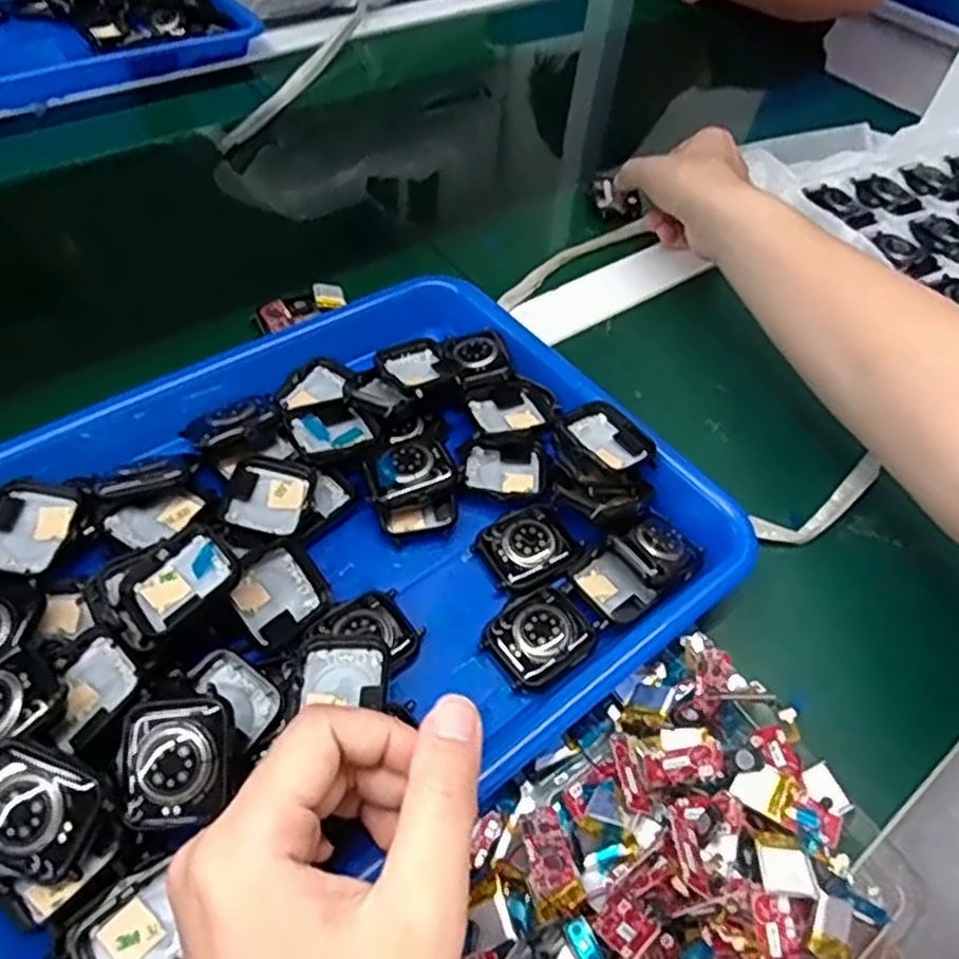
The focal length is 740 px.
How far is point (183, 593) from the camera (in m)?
0.281
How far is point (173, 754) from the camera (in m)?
0.242
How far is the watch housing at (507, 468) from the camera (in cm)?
36.2
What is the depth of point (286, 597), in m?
0.297
